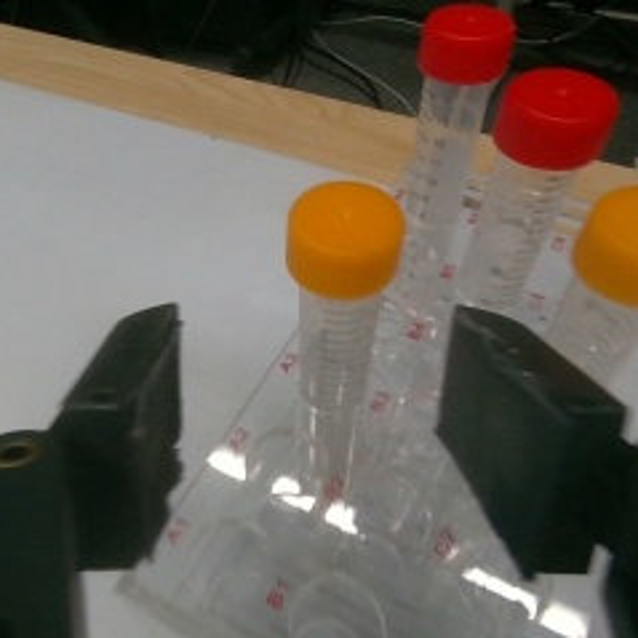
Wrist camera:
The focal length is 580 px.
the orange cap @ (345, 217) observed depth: 10 centimeters
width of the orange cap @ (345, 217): 2 centimeters
